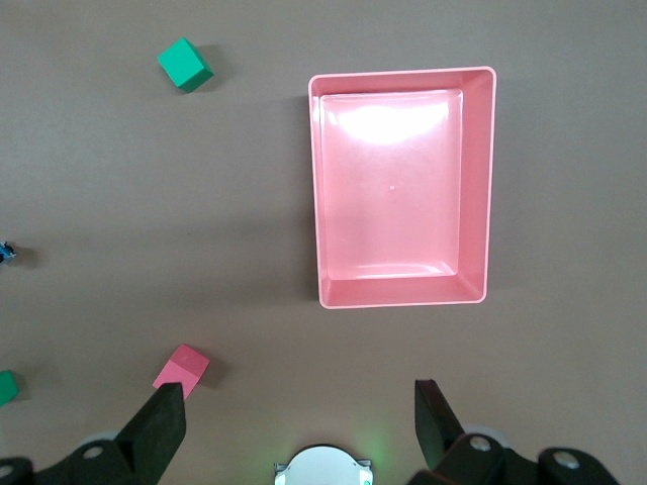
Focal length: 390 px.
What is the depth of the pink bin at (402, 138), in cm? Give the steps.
True span: about 25.6 cm
Edge pixels: (314, 191), (491, 184)
Apparent span = sqrt((491 - 314)^2 + (191 - 184)^2) = 177 px
Distance = focal length * true span / apparent span = 390 * 25.6 / 177 = 56.4 cm
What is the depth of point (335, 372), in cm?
70.6
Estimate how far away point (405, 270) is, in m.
0.658
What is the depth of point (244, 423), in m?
0.736
